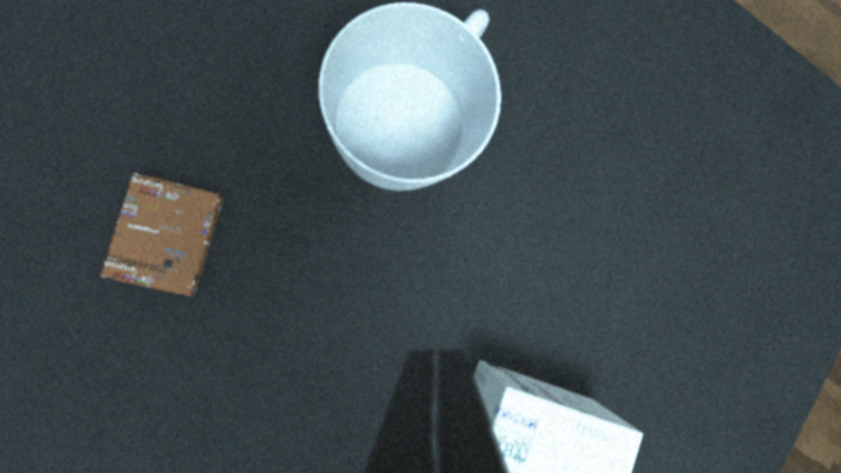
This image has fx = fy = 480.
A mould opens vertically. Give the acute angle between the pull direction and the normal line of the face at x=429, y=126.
0 deg.
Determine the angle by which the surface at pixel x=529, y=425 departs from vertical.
90 deg.
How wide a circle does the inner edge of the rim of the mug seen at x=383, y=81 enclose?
93 mm.
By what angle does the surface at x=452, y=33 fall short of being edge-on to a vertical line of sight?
1 deg.
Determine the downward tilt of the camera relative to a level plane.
83 deg.
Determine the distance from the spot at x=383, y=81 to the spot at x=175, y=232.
163 mm.
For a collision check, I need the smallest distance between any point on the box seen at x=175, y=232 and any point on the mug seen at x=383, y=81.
78 mm.
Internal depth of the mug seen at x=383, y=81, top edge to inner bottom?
76 mm.
